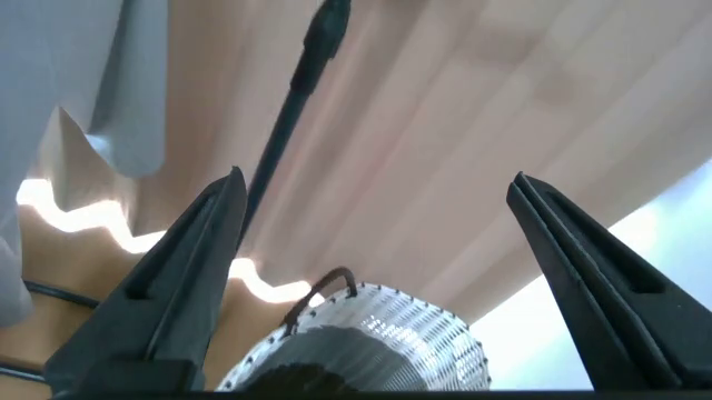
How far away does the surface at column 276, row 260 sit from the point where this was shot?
96.6cm.
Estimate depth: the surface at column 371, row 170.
74.1cm.
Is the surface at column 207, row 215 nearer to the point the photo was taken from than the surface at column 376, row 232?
Yes.
